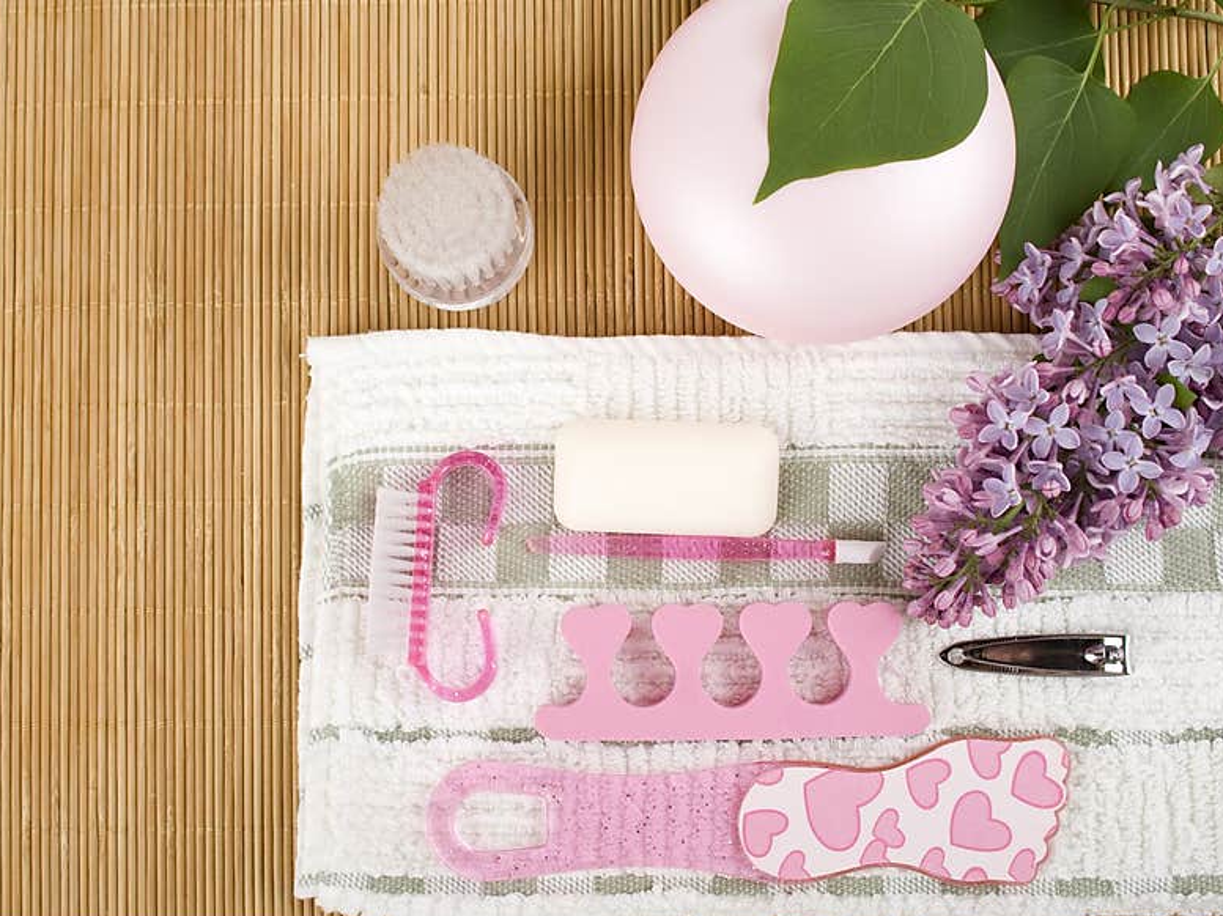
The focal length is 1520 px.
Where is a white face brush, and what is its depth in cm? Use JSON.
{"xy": [454, 227], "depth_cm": 41.6}
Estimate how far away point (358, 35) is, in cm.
45.6
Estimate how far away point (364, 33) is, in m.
0.455
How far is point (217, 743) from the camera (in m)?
0.451
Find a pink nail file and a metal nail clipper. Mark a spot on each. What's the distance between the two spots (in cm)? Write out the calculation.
Pink nail file: pixel (783, 819), depth ≈ 43.2 cm
Metal nail clipper: pixel (1042, 655), depth ≈ 42.9 cm
Gap across the image ≈ 8.7 cm
Depth gap = 43.2 - 42.9 = 0.3 cm
Distance = √(gap across the image² + depth gap²) = √(8.7² + 0.3²) = 8.7 cm
